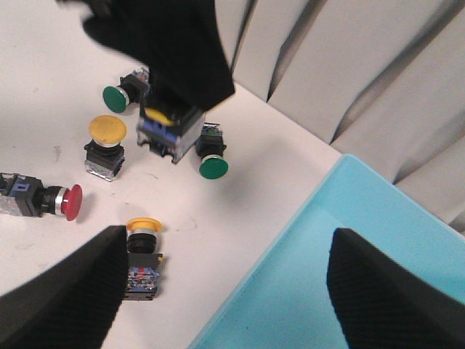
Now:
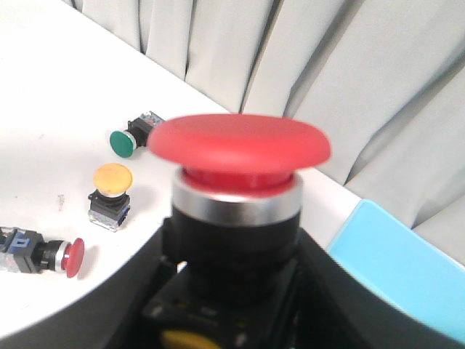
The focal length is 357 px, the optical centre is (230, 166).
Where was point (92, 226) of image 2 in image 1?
[89, 175]
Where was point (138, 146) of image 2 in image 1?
[131, 102]
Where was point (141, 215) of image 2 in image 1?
[135, 167]
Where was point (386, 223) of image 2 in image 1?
[365, 176]
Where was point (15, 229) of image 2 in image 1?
[15, 175]
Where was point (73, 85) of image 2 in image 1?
[65, 40]
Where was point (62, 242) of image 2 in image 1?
[60, 188]
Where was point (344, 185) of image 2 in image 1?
[330, 143]
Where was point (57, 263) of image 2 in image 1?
[56, 207]
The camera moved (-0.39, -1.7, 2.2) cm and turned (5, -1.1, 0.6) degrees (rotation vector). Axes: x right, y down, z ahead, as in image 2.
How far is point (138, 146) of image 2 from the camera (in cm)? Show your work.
Same point in image 1: (131, 102)
Lens distortion: small
Corrected for the turn = (131, 102) rotated by (-5, 1.1, -0.6) degrees = (139, 135)
Shift in y = 135 - 146 = -11 px
Pixels from centre = 135 - 166 = -31 px
Depth = (focal length * move down - pixels from centre * move ahead) / shift = (357 * (-1.7) - (-31) * 2.2) / (-11) = (-606.9 - (-68.2)) / (-11) = -538.7 / (-11) = 49.0 cm
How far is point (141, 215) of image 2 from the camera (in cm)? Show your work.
Same point in image 1: (135, 167)
Lens distortion: small
Corrected for the turn = (135, 167) rotated by (-5, 1.1, -0.6) degrees = (142, 199)
Shift in y = 199 - 215 = -16 px
Pixels from centre = 199 - 166 = 33 px
Depth = (focal length * move down - pixels from centre * move ahead) / shift = (357 * (-1.7) - 33 * 2.2) / (-16) = (-606.9 - 72.6) / (-16) = -679.5 / (-16) = 42.5 cm
